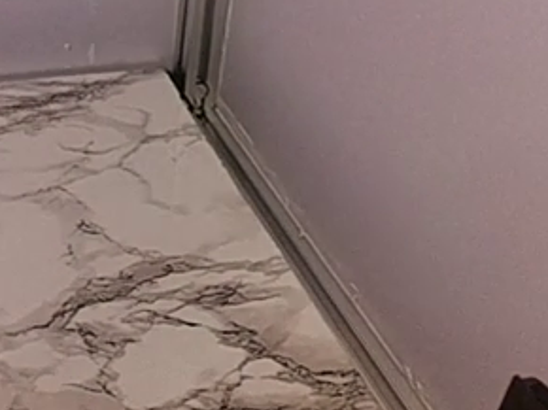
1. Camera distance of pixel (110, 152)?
38.4 cm
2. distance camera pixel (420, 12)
28.4 cm
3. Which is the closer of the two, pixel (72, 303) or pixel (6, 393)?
pixel (6, 393)
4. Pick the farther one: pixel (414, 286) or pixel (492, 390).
pixel (414, 286)
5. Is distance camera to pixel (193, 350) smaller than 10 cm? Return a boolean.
false
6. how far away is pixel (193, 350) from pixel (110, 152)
15.5 cm
